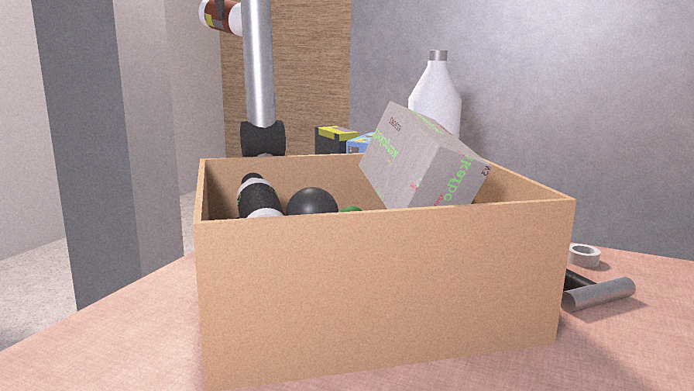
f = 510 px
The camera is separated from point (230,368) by 487 mm.
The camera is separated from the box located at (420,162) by 549 mm.
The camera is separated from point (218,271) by 457 mm.
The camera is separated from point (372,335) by 515 mm.
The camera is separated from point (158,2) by 1555 mm.
